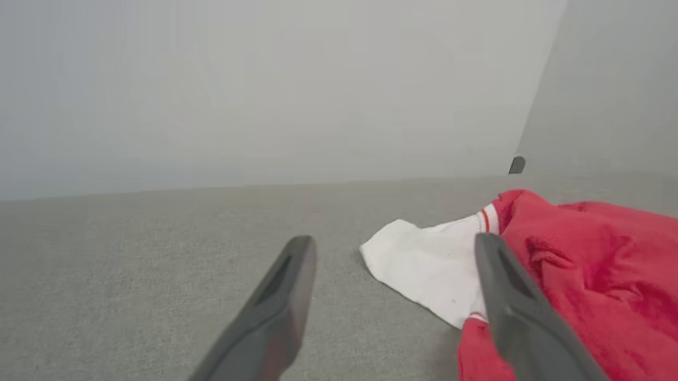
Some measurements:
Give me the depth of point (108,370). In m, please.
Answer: 0.251 m
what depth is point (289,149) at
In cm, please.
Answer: 62.5 cm
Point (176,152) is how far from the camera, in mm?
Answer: 591 mm
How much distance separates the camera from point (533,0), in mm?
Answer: 556 mm
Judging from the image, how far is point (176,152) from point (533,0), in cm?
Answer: 56.9 cm
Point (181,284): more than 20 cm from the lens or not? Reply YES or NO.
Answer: YES
